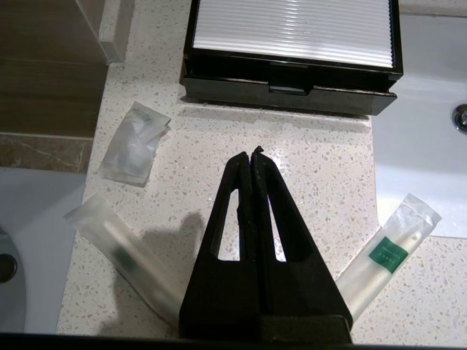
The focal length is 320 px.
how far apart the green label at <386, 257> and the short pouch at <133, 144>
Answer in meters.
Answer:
0.277 m
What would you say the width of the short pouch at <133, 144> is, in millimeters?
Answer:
48 mm
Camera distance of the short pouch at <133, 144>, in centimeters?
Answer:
32.1 cm
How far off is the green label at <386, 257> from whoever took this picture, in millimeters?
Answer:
310 mm
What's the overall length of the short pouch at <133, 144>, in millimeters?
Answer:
82 mm
